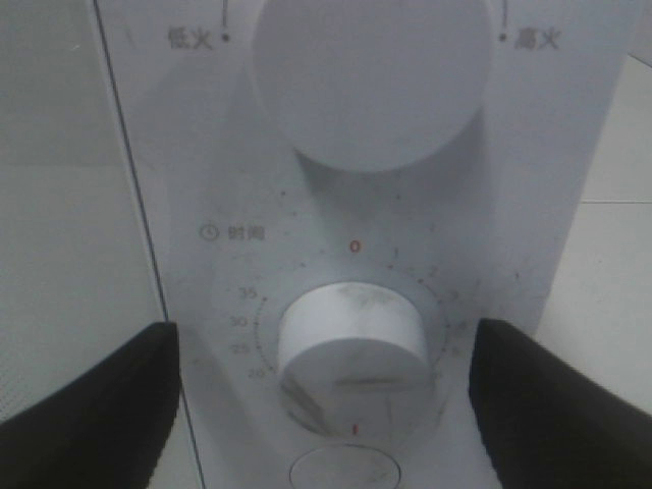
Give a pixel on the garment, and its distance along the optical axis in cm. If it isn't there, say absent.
absent
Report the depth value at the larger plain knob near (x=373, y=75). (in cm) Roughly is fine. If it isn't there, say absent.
8 cm
